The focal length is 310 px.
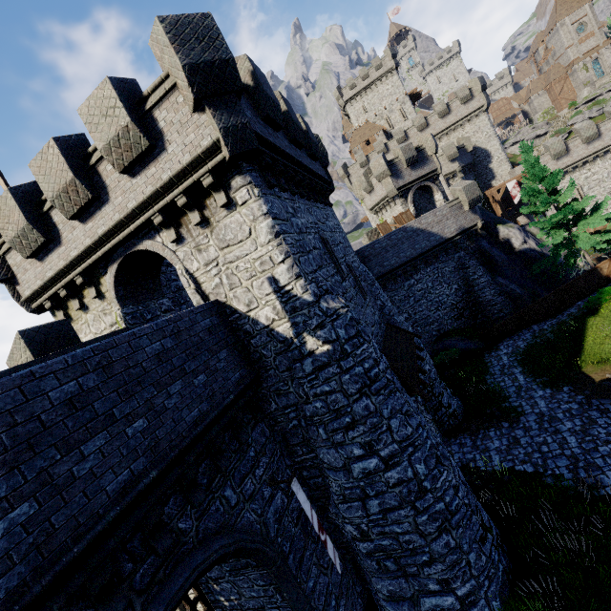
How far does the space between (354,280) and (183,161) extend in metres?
8.32

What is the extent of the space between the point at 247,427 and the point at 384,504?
4.24m

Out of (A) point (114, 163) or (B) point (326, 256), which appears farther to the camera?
(B) point (326, 256)

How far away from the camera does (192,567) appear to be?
18.4ft

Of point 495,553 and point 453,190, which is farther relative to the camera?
point 453,190

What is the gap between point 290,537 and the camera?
838 centimetres

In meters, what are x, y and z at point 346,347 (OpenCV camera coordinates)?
(1.11, 1.14, 8.39)

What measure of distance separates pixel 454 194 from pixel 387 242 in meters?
7.25

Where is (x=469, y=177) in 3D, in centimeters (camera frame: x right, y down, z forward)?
(2186, -1714, 4078)

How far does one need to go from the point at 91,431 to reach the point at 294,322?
5.14m

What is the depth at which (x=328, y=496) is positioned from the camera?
32.0 ft

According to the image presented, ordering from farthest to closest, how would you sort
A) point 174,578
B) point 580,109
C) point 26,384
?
point 580,109 > point 174,578 > point 26,384

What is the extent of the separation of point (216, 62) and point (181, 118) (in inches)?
60.5

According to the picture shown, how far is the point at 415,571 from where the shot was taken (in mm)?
8391

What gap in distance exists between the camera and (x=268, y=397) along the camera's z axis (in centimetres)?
955

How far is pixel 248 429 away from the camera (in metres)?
8.73

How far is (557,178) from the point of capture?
20.0 meters

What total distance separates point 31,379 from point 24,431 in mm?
744

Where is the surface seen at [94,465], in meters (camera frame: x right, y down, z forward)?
(-3.29, 2.49, 4.75)

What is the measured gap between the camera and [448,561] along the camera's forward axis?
815 centimetres

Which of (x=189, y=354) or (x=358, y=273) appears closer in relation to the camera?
(x=189, y=354)

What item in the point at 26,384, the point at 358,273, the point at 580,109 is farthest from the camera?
the point at 580,109

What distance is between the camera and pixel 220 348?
838 cm
